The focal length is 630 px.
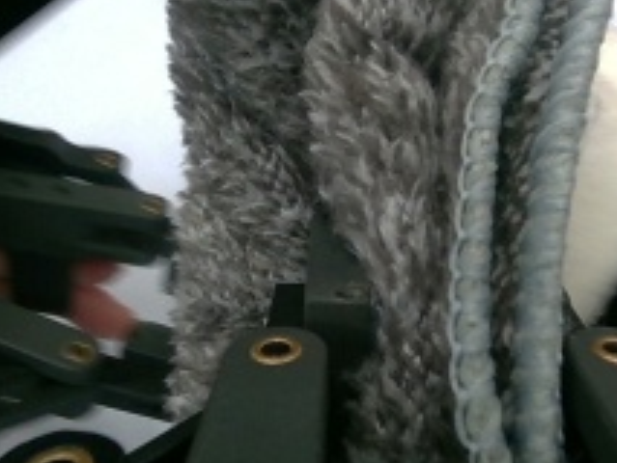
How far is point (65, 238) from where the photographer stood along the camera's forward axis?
17.3 cm

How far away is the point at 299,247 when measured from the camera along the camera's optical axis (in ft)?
0.390

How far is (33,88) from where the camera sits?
38.9cm

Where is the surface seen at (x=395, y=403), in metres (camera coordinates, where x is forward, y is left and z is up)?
(0.079, -0.011, -0.022)

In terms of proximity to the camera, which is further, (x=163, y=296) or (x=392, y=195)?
(x=163, y=296)

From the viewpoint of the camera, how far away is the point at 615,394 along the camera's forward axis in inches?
2.67

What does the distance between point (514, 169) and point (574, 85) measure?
1.3cm

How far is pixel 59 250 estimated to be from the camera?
176mm

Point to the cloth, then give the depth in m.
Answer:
(398, 85), 0.085 m

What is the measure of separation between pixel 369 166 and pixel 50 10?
417mm

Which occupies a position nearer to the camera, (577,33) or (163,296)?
(577,33)

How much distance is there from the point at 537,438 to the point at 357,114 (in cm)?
4.8

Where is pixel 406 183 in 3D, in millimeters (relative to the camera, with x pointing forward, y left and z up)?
(83, -13, 6)

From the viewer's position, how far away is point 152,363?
136 mm

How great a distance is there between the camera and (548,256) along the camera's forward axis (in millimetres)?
76

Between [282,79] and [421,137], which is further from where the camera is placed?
[282,79]

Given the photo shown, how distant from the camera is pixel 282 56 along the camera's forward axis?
4.35 inches
